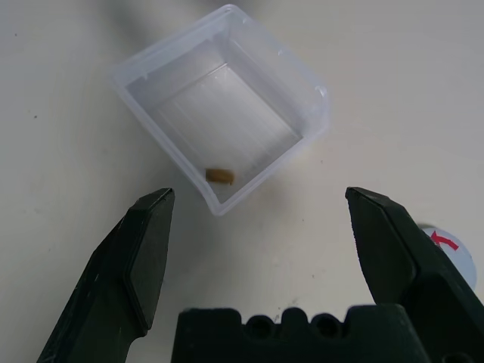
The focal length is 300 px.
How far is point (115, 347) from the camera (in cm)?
7.6
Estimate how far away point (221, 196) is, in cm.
21.4
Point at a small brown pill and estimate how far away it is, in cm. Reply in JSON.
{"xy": [215, 175], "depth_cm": 21.3}
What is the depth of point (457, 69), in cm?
27.6
